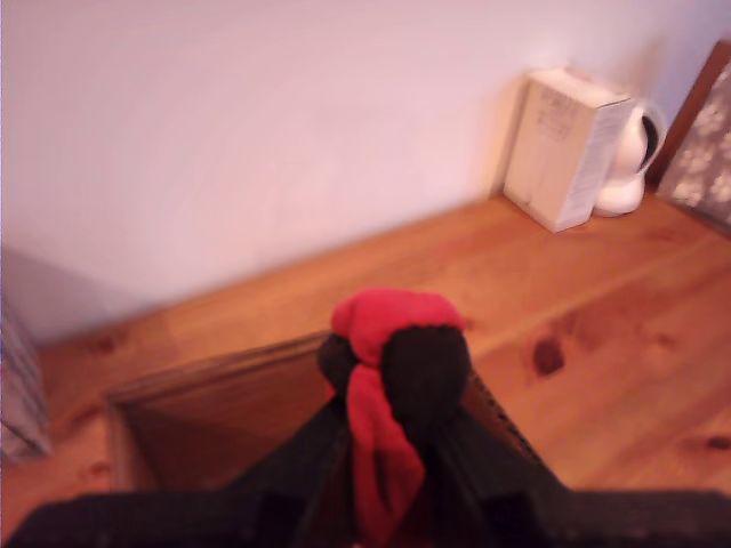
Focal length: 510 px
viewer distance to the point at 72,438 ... 35.7 cm
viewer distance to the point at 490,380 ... 40.4 cm
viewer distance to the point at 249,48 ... 35.2 cm
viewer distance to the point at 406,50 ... 41.8 cm
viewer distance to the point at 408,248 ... 51.2 cm
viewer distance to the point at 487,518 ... 6.7 cm
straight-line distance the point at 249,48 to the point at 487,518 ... 35.5 cm
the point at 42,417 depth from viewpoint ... 36.2 cm
